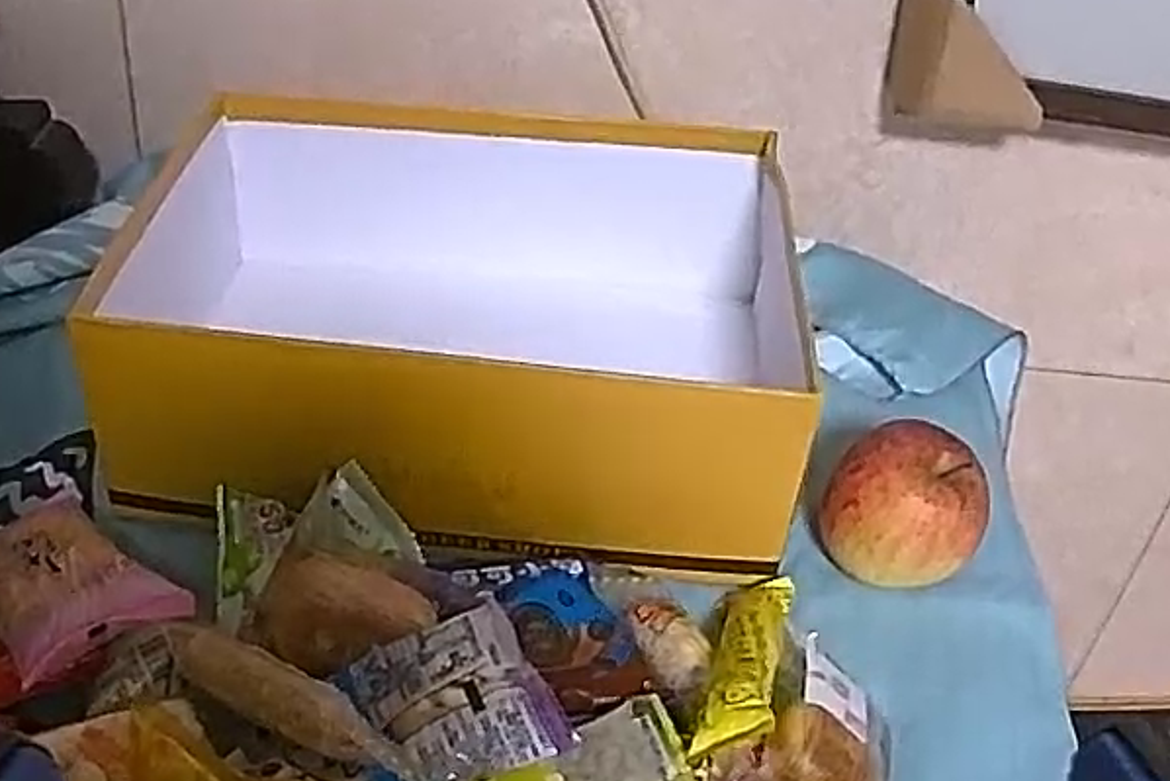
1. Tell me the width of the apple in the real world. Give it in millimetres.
77mm
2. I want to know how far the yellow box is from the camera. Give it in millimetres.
489mm
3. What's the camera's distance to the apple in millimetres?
518mm
